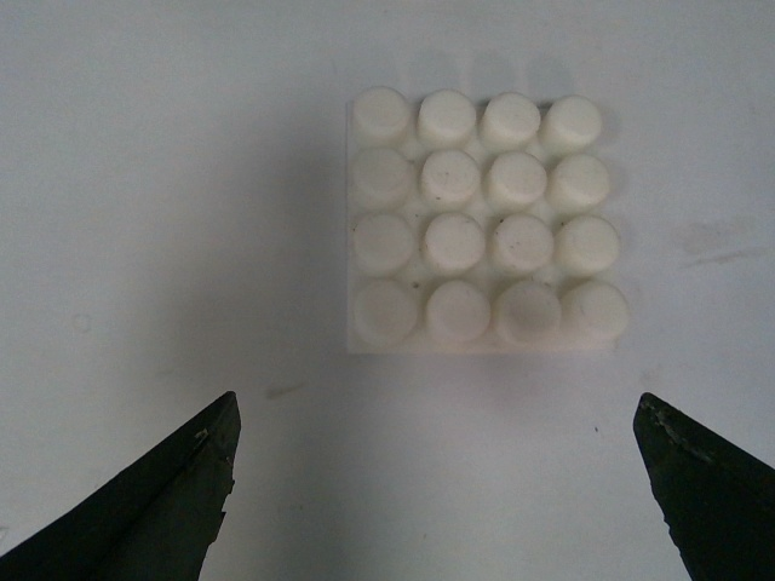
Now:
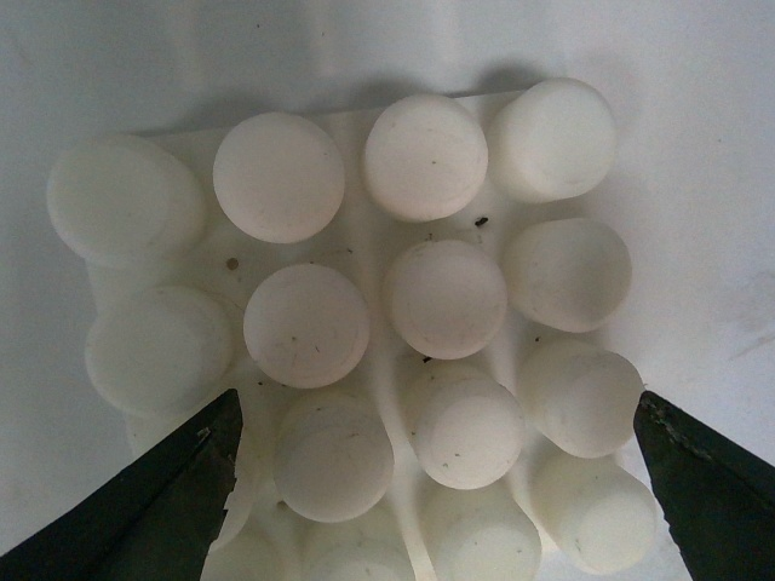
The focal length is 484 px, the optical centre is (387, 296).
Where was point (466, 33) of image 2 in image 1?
[520, 85]
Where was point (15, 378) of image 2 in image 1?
[279, 197]
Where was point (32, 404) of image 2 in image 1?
[283, 211]
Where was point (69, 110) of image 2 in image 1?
[336, 89]
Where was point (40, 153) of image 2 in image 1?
[319, 104]
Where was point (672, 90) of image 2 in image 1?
[624, 122]
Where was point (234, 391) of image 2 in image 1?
on the gripper
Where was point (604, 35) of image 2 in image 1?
[588, 95]
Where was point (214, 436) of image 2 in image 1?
on the gripper
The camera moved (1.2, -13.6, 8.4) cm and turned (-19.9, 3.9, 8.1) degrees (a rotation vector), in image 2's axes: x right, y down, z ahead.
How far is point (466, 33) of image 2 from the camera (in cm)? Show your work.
Same point in image 1: (520, 85)
Lens distortion: small
Corrected for the turn = (520, 85) rotated by (19.9, -3.9, -8.1) degrees = (463, -177)
Disparity in y = -177 - 33 = -210 px
Pixels from centre = -177 - 296 = -473 px
Depth = (focal length * move down - pixels from centre * move ahead) / disparity = (484 * (-13.6) - (-473) * 8.4) / (-210) = (-6582.4 - (-3973.2)) / (-210) = -2609.2 / (-210) = 12.4 cm
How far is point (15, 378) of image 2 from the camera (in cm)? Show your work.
Same point in image 1: (279, 197)
Lens distortion: small
Corrected for the turn = (279, 197) rotated by (19.9, -3.9, -8.1) degrees = (197, 19)
Disparity in y = 19 - 378 = -359 px
Pixels from centre = 19 - 296 = -277 px
Depth = (focal length * move down - pixels from centre * move ahead) / disparity = (484 * (-13.6) - (-277) * 8.4) / (-359) = (-6582.4 - (-2326.8)) / (-359) = -4255.6 / (-359) = 11.9 cm
